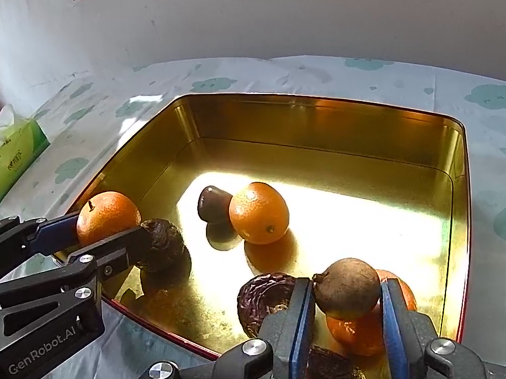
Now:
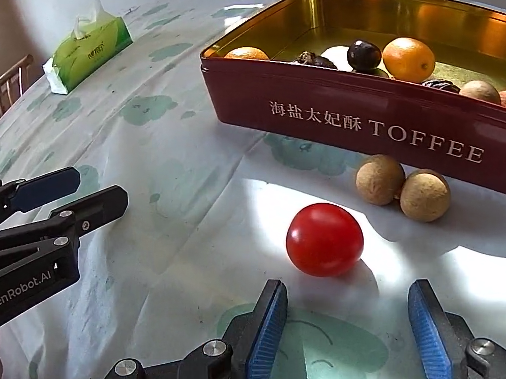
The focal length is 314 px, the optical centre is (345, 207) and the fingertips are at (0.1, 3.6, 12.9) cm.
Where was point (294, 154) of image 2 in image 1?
[140, 354]
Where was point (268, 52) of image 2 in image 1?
[134, 196]
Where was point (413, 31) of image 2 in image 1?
[311, 127]
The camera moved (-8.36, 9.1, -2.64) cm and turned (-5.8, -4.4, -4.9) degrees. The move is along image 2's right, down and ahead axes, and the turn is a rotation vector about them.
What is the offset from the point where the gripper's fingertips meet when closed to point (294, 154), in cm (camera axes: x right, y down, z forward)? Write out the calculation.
In image 1: (140, 354)
Lens distortion: too large to triangulate
Depth ~ 18.0 cm
Right of the camera = (x - centre x) * depth / focal length = (294 - 345) * 18.0 / 314 = -2.9 cm
Down from the camera = (y - centre y) * depth / focal length = (154 - 207) * 18.0 / 314 = -3.0 cm
Offset = (right, down, depth) - fingertips = (-2.9, -3.0, 18.0) - (0.1, 3.6, 12.9) = (-3.0, -6.6, 5.1) cm
Would the fingertips close on that exact spot? no
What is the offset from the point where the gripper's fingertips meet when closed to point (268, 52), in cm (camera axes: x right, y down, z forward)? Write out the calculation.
In image 1: (134, 196)
Lens distortion: too large to triangulate
Depth ~ 24.4 cm
Right of the camera ~ -6.7 cm
Down from the camera ~ -13.6 cm
Offset = (right, down, depth) - fingertips = (-6.7, -13.6, 24.4) - (0.1, 3.6, 12.9) = (-6.8, -17.2, 11.5) cm
Would the fingertips close on that exact spot? no
